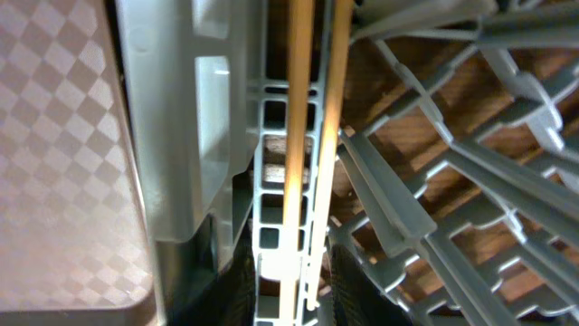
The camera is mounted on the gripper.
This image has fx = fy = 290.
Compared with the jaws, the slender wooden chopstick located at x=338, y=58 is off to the right.
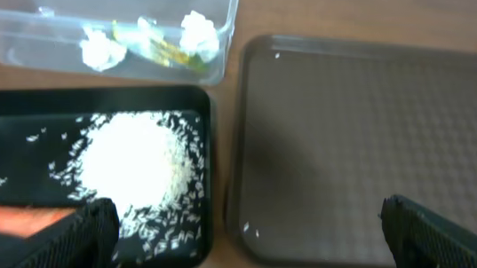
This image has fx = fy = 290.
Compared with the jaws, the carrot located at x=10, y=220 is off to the left.
